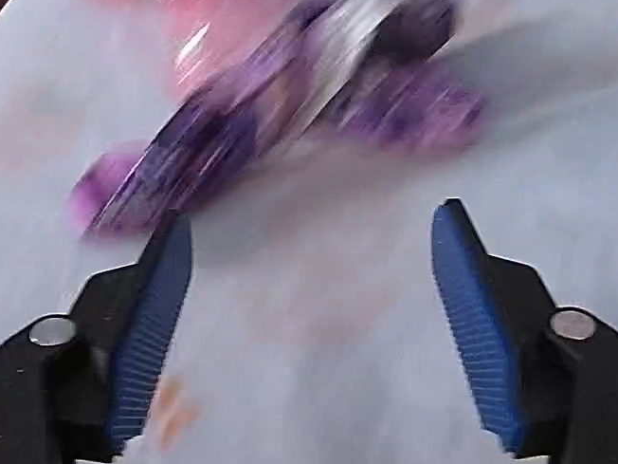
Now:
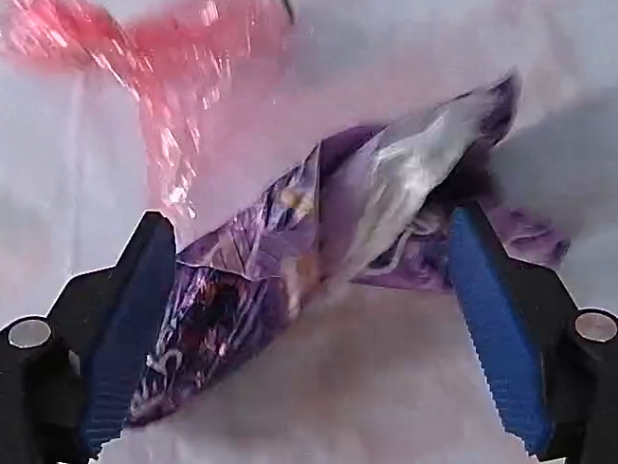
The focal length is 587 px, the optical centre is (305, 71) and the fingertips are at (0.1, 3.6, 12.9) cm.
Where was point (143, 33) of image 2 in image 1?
out of view
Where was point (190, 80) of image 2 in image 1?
out of view
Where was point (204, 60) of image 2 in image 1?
out of view
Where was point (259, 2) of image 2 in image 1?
out of view
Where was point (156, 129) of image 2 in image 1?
[182, 37]
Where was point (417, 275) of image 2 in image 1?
[368, 126]
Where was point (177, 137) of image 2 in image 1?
[198, 44]
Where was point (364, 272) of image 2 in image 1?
[325, 121]
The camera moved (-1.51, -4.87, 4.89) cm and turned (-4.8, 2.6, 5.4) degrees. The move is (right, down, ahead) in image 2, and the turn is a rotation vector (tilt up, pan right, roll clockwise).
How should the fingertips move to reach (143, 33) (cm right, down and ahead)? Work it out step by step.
Match in image 1: out of view, so can't triangulate
Estimated depth ≈ 18.1 cm
Right of the camera = (x - centre x) * depth / focal length = (143 - 305) * 18.1 / 587 = -5.0 cm
Down from the camera = (y - centre y) * depth / focal length = (33 - 71) * 18.1 / 587 = -1.2 cm
Offset = (right, down, depth) - fingertips = (-5.0, -1.2, 18.1) - (0.1, 3.6, 12.9) = (-5.1, -4.8, 5.2) cm
Would the fingertips close on that exact spot? no
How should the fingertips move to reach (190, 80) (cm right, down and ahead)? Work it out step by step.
Match in image 1: out of view, so can't triangulate
Estimated depth ≈ 16.8 cm
Right of the camera = (x - centre x) * depth / focal length = (190 - 305) * 16.8 / 587 = -3.3 cm
Down from the camera = (y - centre y) * depth / focal length = (80 - 71) * 16.8 / 587 = 0.3 cm
Offset = (right, down, depth) - fingertips = (-3.3, 0.3, 16.8) - (0.1, 3.6, 12.9) = (-3.4, -3.3, 3.9) cm
Would the fingertips close on that exact spot? no
